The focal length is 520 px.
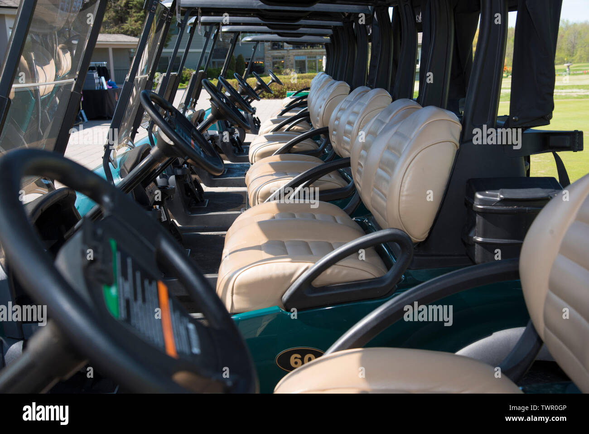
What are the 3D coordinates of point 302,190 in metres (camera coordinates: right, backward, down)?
(0.04, -2.77, -0.14)

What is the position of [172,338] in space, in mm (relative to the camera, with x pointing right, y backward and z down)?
(-163, -692, 163)

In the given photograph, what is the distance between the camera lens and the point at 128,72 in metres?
3.06

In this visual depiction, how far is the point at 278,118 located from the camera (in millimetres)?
6473

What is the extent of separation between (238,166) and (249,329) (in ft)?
15.5

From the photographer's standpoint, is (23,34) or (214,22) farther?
(214,22)

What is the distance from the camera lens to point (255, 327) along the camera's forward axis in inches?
62.7

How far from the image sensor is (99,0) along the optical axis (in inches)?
76.8

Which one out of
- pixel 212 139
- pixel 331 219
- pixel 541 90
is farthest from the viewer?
pixel 212 139

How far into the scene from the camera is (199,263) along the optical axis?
134 inches

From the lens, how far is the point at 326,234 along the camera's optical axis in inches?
81.0

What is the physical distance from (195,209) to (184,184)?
0.83 ft

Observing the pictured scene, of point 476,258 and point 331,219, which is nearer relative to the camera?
point 476,258

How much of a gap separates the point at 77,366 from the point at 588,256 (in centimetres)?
97

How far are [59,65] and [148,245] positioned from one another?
4.11 feet

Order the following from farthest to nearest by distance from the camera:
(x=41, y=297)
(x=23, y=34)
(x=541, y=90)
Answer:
1. (x=541, y=90)
2. (x=23, y=34)
3. (x=41, y=297)

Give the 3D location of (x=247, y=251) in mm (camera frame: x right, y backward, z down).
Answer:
(-171, -1867, 123)

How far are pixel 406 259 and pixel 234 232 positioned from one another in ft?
2.65

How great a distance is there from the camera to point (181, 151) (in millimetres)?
2285

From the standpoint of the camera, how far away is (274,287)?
168 cm

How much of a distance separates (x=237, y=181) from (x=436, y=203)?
377 centimetres

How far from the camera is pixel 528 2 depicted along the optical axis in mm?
1694

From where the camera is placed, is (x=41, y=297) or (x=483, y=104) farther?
(x=483, y=104)
